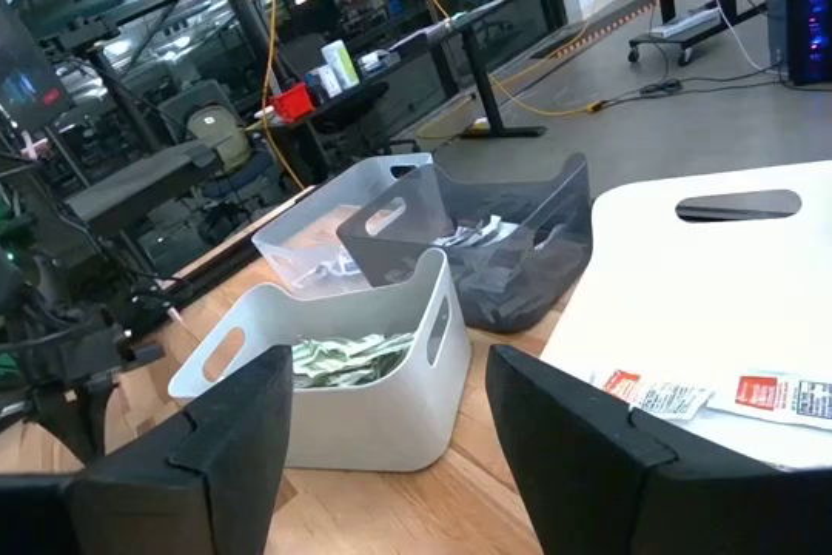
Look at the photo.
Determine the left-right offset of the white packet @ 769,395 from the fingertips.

My estimate is 7.7 inches to the right.

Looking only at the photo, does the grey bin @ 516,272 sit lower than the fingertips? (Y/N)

N.

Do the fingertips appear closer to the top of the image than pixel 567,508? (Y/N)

Y.

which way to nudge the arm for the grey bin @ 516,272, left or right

Right, no doubt.

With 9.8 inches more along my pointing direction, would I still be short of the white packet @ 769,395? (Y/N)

N

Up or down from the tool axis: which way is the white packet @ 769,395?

Shift down.

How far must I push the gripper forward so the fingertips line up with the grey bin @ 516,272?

9.5 inches ahead.

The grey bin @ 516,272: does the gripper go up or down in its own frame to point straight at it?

You'd move down.

